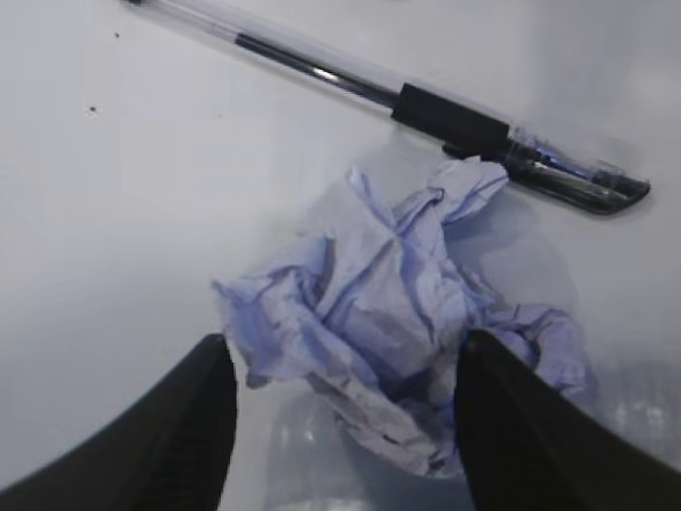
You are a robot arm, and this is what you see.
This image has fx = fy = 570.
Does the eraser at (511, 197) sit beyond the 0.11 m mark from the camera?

I'd need a view that shows the eraser, and this one doesn't.

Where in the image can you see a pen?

(367, 88)

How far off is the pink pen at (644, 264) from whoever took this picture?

This photo doesn't show any pink pen.

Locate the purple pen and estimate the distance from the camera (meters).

The camera can't see the purple pen from here.

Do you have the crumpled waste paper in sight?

yes

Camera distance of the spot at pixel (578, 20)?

about 0.149 m

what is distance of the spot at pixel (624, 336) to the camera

about 0.158 m

